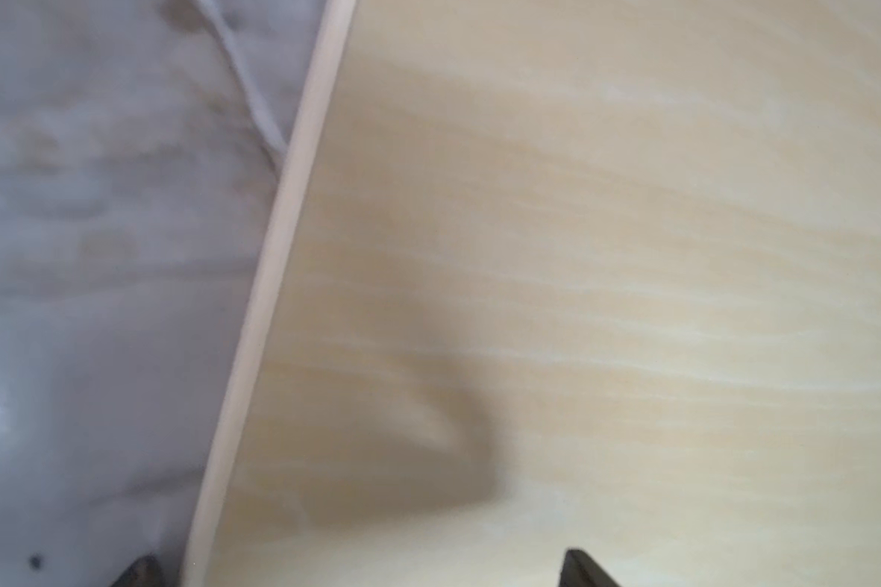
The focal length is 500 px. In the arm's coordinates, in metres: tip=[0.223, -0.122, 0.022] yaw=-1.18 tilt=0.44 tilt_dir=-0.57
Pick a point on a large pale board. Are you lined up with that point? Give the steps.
Large pale board: at (685, 303)
Where the gripper would land: (350, 534)
Error right in the image ≈ 0.084 m
Error up in the image ≈ 0.040 m
Image right, in the arm's axes = (cos(yaw), sin(yaw)) = (cos(-1.18), sin(-1.18)) = (0.381, -0.925)
Image up, in the arm's axes = (-sin(yaw), cos(yaw)) = (0.925, 0.381)
Move = error right * image right + error up * image up = 0.084 * (0.381, -0.925) + 0.040 * (0.925, 0.381) = (0.069, -0.062) m
New position = tip + move = (0.223, -0.122) + (0.069, -0.062) = (0.292, -0.184) m
Distance to move = sqrt(0.069^2 + (-0.062)^2) = 0.093 m
Lined up (within 0.02 m)? 0.093 >= 0.02, so no
